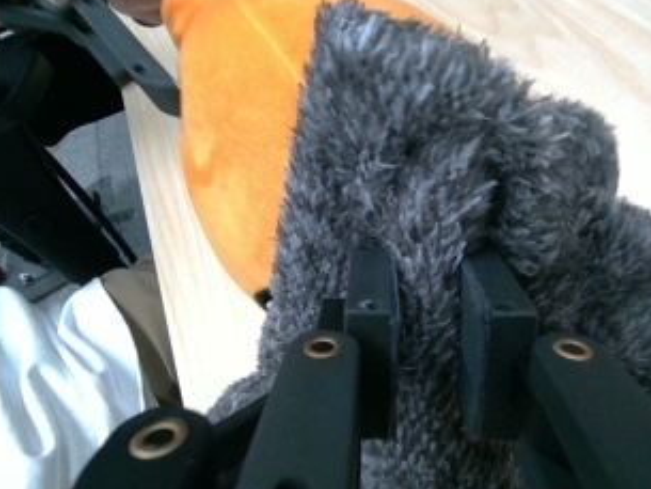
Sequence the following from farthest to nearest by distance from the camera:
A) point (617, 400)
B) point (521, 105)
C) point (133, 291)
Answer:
point (133, 291) > point (521, 105) > point (617, 400)

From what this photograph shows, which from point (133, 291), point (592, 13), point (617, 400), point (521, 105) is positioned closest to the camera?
point (617, 400)

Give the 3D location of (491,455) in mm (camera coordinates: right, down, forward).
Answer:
(33, 42, 89)

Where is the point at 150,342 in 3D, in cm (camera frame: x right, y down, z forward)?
(-12.6, 7.2, 35.4)

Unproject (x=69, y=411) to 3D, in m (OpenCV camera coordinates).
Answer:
(-0.158, 0.103, 0.306)

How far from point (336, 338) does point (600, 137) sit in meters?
0.072

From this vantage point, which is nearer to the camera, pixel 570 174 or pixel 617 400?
pixel 617 400

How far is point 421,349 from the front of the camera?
0.281ft

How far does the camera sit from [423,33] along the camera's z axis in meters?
0.081

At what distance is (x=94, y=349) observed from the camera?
34.7cm

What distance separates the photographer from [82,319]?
37.0 centimetres

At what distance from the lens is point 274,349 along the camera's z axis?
118mm

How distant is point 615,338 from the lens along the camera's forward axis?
93mm

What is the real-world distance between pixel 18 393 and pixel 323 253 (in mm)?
295

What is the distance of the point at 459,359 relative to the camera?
0.084 meters

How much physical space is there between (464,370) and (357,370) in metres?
0.028

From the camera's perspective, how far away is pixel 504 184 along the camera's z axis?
8.3 centimetres

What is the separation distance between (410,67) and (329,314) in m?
0.046

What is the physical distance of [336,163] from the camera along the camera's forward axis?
3.44 inches

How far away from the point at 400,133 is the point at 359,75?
1.2 cm

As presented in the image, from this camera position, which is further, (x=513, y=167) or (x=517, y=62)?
(x=517, y=62)

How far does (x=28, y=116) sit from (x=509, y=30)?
1.154 feet

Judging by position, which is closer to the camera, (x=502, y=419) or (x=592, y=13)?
(x=502, y=419)
